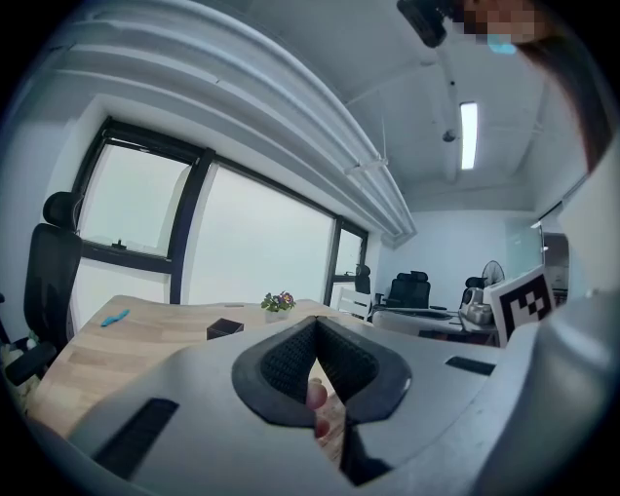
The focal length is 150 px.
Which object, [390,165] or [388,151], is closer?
[388,151]

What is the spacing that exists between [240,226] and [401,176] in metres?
3.450

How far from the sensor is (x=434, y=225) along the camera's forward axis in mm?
2541

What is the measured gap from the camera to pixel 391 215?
2.216 metres

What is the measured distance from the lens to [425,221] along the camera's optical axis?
2.679 meters

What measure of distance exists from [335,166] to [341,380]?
1.480 m

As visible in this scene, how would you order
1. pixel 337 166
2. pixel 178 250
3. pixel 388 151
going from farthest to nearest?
pixel 388 151 > pixel 337 166 > pixel 178 250

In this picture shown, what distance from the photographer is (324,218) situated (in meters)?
1.897

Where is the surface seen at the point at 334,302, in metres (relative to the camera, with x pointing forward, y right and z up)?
(2.125, 0.374, -0.828)

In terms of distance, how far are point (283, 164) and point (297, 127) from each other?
11.78 inches

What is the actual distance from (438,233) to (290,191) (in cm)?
306.6

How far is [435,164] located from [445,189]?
749 mm

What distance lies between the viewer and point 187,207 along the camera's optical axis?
0.812m

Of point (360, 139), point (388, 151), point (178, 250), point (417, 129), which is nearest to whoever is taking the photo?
point (178, 250)

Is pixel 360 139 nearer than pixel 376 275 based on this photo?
Yes

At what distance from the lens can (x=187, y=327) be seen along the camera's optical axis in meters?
0.456

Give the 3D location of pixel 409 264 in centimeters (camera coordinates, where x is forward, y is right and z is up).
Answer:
(277.0, 213.6, -36.0)

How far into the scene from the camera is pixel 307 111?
29.12 inches

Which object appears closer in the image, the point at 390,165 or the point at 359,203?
the point at 359,203

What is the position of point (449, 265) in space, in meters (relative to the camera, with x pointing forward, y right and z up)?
(2.221, 2.754, -0.354)

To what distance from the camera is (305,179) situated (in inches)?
47.82

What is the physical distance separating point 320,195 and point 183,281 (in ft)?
4.702

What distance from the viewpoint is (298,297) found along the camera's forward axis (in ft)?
5.487
